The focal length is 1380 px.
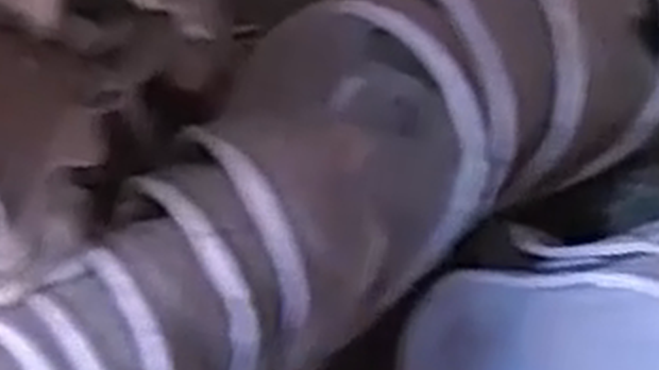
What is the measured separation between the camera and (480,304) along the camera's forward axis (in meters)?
0.81

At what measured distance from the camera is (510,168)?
2.413ft

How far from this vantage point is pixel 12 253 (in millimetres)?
655

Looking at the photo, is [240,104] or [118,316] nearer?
[118,316]

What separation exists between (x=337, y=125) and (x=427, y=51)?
6.4 cm

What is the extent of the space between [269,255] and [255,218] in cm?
2.1

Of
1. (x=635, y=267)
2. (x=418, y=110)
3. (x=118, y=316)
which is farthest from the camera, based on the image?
(x=418, y=110)

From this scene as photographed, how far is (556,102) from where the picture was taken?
0.75 metres

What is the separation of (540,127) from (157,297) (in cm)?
22.9

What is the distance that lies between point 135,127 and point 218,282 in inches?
5.13

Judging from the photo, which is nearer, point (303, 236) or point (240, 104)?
point (303, 236)

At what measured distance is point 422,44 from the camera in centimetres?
73.8

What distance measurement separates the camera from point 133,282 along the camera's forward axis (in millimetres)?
678

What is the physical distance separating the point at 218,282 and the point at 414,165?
0.578 ft

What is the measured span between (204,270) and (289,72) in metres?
0.15

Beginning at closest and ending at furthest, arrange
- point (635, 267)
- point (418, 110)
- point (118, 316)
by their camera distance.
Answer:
point (118, 316), point (635, 267), point (418, 110)

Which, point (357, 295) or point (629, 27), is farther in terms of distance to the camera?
point (629, 27)

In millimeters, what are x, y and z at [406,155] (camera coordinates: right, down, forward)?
(45, -17, 795)

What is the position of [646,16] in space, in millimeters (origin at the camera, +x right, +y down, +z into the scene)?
(184, -98, 807)

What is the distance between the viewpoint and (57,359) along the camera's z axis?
650 millimetres

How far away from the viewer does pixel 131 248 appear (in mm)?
696

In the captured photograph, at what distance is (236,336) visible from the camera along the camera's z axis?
66.3cm

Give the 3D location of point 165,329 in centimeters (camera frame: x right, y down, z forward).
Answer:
(-7.9, 6.9, 65.9)
